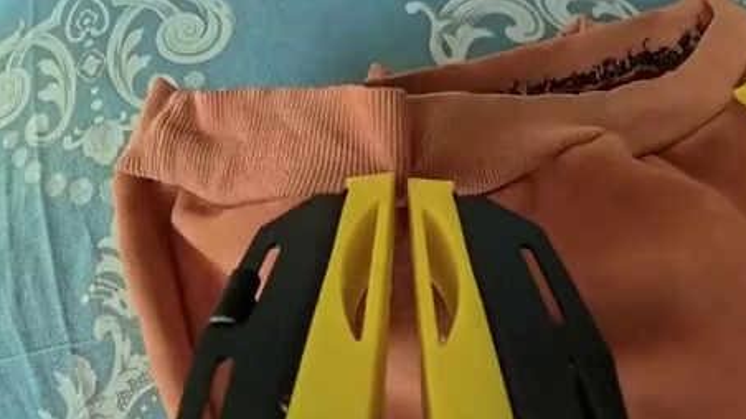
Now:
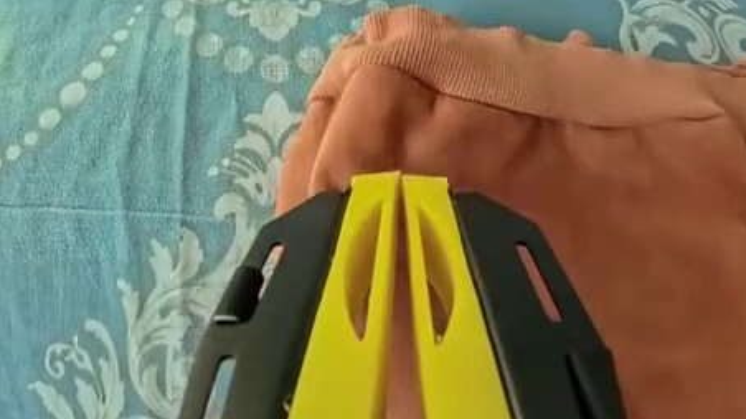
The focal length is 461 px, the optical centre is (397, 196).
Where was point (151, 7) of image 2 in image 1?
[3, 161]
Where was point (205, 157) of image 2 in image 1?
[76, 288]
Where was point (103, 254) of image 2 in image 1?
[22, 394]
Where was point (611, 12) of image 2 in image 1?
[418, 27]
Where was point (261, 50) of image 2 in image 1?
[98, 176]
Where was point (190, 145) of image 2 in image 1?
[62, 281]
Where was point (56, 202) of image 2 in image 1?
out of view
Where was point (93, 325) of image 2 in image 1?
out of view
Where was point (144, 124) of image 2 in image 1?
[22, 273]
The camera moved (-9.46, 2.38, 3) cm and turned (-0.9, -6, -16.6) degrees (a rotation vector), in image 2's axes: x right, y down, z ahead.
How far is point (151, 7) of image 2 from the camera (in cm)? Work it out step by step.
In image 1: (3, 161)
Lens distortion: too large to triangulate
Depth ≈ 33.5 cm
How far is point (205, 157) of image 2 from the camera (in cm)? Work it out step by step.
In image 1: (76, 288)
Lens distortion: too large to triangulate
Depth ≈ 30.0 cm
